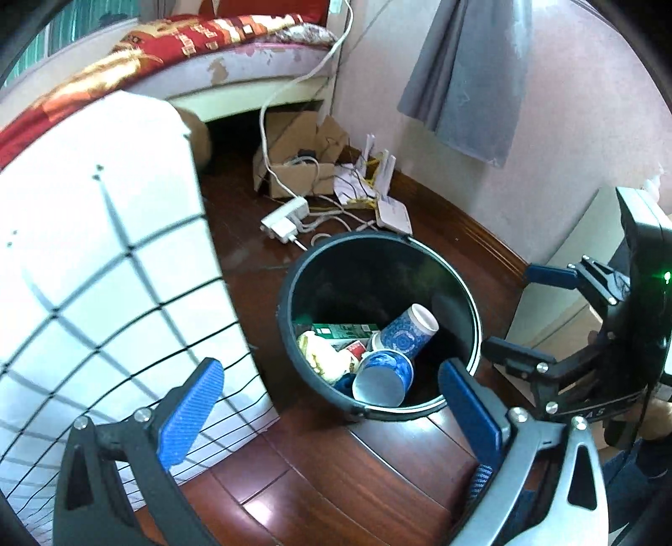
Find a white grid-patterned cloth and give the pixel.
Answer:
[97, 269]

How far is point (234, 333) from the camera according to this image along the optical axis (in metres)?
0.165

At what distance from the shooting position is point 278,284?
574mm

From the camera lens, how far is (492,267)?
698mm

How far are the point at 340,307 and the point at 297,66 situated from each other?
74.9 centimetres

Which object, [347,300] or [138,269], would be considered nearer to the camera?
[138,269]

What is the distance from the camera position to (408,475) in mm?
359

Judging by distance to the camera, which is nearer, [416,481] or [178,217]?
[178,217]

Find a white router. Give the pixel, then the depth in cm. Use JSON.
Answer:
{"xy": [392, 212], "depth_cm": 72.3}

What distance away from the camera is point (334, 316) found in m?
0.455

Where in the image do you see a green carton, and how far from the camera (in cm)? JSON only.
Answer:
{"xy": [342, 330], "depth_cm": 44.0}

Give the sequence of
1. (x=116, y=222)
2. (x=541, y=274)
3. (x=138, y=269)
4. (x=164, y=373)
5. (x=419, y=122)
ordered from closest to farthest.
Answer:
(x=116, y=222)
(x=138, y=269)
(x=164, y=373)
(x=541, y=274)
(x=419, y=122)

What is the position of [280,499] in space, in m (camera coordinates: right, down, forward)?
(-0.079, 0.357, 0.316)

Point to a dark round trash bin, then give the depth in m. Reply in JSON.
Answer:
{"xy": [290, 294], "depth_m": 0.271}

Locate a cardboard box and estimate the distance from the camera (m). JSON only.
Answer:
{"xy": [293, 167], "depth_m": 0.685}

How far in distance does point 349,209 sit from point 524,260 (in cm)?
59.4

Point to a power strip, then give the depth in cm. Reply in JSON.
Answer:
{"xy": [285, 221], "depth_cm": 62.5}

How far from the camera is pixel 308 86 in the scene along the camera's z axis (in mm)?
682

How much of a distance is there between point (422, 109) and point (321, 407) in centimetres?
71.3

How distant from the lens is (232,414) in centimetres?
22.5

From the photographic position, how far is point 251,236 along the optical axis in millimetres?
653

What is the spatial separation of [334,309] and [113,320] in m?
0.372

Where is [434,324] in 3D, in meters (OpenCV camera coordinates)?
(0.154, 0.056, 0.347)
